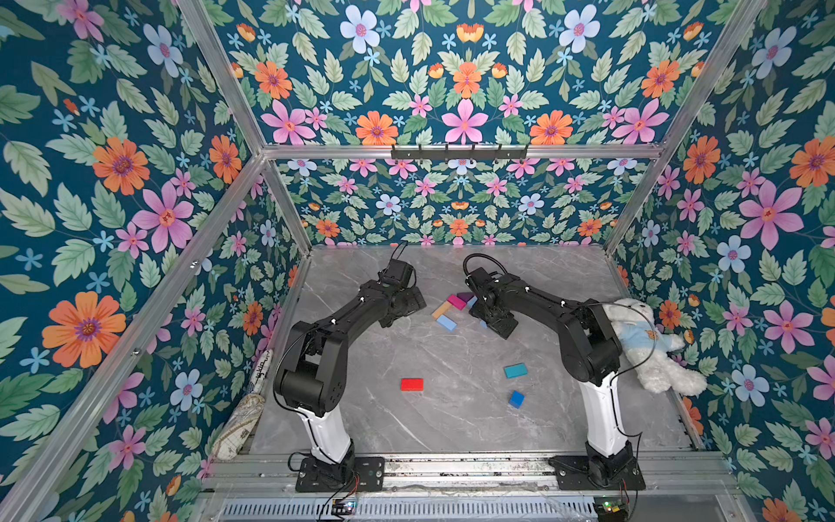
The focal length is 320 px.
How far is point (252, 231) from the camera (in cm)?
94.8
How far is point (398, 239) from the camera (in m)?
1.240
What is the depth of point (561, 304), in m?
0.603
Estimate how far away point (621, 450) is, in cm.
65.0
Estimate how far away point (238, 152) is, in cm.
87.8
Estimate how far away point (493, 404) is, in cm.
86.2
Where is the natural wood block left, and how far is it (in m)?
(446, 306), 1.046 m
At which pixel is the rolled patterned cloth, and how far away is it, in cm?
(245, 416), 81.2 cm
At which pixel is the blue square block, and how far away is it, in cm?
(516, 398), 86.0 cm
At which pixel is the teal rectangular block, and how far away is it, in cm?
(517, 370), 91.9 cm
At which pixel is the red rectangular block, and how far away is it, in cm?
(406, 384), 90.3 cm
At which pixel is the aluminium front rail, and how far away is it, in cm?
(224, 472), 77.3 cm
